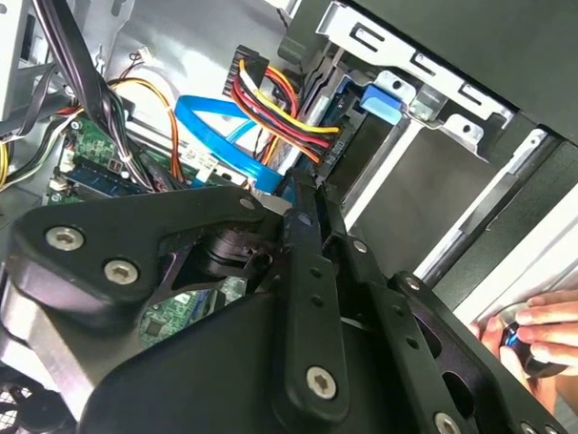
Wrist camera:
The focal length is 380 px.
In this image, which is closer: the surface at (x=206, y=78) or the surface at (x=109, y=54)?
surface at (x=109, y=54)

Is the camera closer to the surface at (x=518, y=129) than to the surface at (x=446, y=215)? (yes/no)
yes

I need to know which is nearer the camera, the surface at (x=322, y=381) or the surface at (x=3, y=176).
surface at (x=322, y=381)

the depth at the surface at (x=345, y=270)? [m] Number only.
0.117

